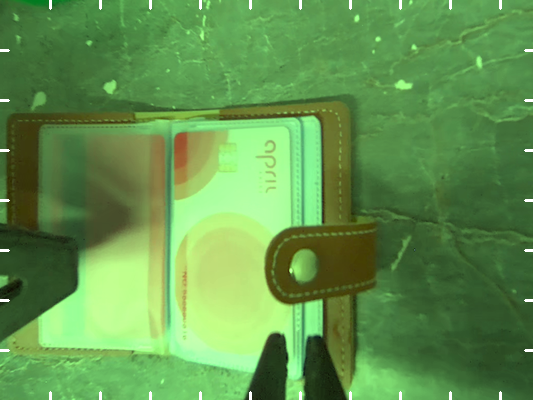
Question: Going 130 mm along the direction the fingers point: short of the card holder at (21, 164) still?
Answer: no

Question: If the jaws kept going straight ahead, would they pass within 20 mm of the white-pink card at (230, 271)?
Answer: no

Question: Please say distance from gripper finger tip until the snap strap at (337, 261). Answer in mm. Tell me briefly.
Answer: Around 29 mm, I'd say.

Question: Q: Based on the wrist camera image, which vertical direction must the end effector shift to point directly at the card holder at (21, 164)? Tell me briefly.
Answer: Up in the wrist-cam view.

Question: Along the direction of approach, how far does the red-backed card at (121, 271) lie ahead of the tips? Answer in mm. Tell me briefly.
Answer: About 56 mm.

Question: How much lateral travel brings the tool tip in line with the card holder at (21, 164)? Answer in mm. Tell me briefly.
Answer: Roughly 125 mm to the left.

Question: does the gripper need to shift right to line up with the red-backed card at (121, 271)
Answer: no

